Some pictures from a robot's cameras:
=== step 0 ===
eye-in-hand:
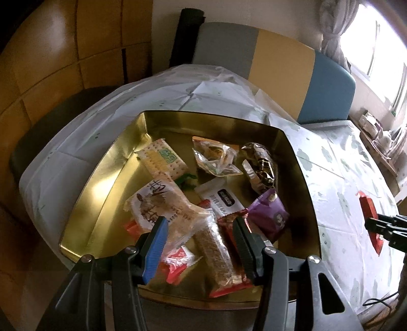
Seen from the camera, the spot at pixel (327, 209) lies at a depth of 22 cm.
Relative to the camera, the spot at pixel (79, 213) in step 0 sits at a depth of 14 cm.
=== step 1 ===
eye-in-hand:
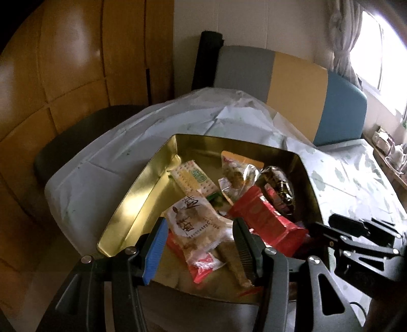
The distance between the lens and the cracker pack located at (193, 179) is 26 cm.
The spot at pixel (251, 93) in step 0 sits 77 cm from the camera.
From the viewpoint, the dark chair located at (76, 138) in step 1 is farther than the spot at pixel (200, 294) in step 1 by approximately 34 cm.
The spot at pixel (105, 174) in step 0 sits 19 cm from the camera.
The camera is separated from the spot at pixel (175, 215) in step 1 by 20 cm.
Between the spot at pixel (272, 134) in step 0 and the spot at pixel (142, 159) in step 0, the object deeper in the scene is the spot at pixel (272, 134) in step 0.
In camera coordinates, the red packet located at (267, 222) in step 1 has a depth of 19 cm.
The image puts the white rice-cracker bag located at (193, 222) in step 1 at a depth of 19 cm.
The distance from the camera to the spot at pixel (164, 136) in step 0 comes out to 29 cm.
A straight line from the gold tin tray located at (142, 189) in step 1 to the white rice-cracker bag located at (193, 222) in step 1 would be 11 cm long.
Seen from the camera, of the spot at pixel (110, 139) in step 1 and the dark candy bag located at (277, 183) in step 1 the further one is the spot at pixel (110, 139) in step 1.
